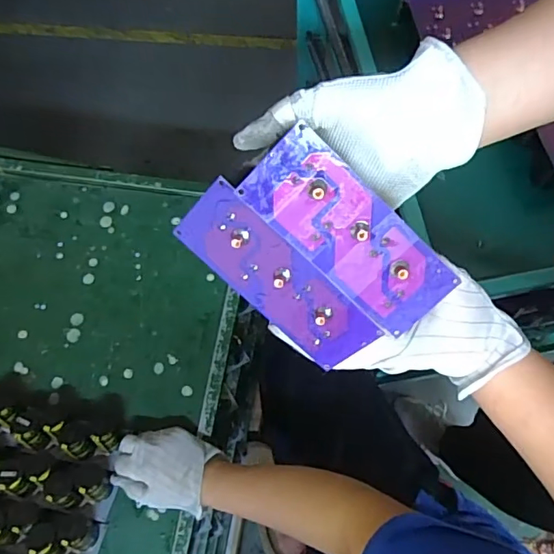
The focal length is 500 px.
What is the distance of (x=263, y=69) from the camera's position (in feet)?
5.21

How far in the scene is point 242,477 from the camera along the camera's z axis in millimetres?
565

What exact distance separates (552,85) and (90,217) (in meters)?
0.69

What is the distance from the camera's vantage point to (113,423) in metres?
0.67

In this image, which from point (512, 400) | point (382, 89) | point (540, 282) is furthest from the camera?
point (540, 282)

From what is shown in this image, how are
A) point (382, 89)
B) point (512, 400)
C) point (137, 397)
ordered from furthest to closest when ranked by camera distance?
point (137, 397) > point (512, 400) > point (382, 89)

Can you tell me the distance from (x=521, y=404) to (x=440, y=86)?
0.659 feet

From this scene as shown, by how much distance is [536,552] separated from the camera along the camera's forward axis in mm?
688

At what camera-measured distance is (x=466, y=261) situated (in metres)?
0.59

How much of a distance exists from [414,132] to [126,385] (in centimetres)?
55.4

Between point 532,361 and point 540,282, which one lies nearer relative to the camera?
point 532,361

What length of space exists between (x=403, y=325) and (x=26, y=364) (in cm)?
60.5

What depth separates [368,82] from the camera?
0.28 metres

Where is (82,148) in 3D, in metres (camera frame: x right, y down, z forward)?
(-0.584, -0.387, 1.491)

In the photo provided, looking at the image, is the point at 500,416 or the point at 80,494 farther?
the point at 80,494

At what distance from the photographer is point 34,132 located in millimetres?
1459

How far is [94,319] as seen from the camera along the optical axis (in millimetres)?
736

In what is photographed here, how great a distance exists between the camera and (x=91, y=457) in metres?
0.64

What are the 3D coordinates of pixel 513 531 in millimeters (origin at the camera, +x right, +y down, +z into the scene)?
(340, 365, 714)

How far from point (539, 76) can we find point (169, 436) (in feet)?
1.79

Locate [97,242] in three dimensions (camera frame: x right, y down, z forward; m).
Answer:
(-0.282, -0.054, 0.781)

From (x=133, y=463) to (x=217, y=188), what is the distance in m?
0.44

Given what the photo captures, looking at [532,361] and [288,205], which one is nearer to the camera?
[288,205]
